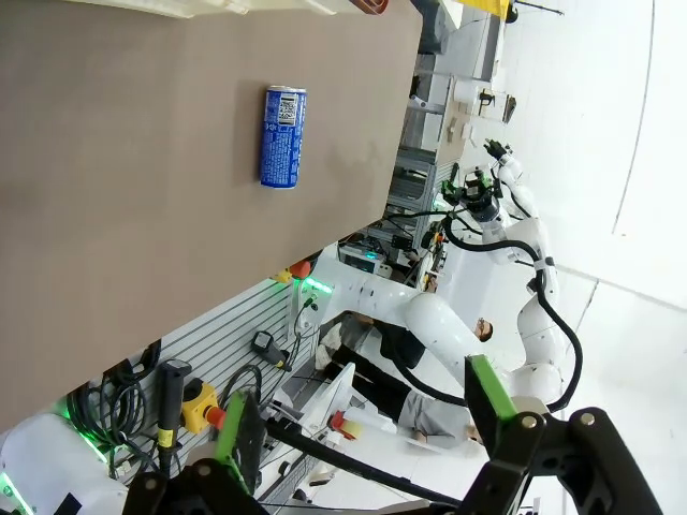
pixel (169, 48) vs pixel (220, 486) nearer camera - Pixel (220, 486).
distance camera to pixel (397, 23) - 76.7 cm.
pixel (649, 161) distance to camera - 326.2 cm.
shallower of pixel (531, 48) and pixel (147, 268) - Pixel (147, 268).
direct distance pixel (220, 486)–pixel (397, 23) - 92.5 cm.
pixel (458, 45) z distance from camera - 352.0 cm.
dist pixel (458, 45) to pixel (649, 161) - 248.8 cm.
